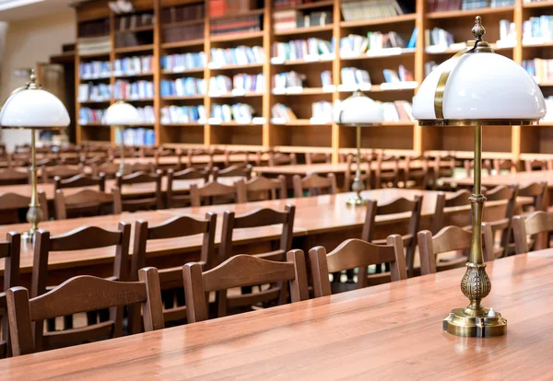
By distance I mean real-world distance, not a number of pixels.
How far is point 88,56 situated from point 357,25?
598 cm

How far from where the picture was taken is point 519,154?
802 cm

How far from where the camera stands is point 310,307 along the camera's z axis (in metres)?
1.94

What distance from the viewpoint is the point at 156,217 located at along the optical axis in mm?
3869

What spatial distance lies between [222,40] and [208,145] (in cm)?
150

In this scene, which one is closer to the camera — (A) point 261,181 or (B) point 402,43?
(A) point 261,181

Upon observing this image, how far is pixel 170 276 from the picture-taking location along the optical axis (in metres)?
2.75

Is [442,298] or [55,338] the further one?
[55,338]

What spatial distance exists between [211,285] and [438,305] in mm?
564

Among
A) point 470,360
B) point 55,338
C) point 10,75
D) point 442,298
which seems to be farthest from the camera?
point 10,75

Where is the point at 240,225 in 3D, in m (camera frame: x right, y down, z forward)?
(-0.14, 0.14, 3.17)

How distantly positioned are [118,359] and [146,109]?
11.1 meters

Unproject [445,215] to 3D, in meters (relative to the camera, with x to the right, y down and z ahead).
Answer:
(0.87, 0.13, 4.13)

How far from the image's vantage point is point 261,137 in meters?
11.3

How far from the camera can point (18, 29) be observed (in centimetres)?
1619

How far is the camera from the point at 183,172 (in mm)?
5652

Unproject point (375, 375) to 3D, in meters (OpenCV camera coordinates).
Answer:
(0.18, 0.33, 1.42)

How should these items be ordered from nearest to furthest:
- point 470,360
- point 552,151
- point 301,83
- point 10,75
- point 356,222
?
1. point 470,360
2. point 356,222
3. point 552,151
4. point 301,83
5. point 10,75

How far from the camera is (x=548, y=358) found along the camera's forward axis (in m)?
1.52

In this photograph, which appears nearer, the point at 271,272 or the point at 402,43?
the point at 271,272

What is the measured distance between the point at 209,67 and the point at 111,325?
883cm

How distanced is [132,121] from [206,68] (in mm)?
4968

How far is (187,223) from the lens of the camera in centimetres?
292
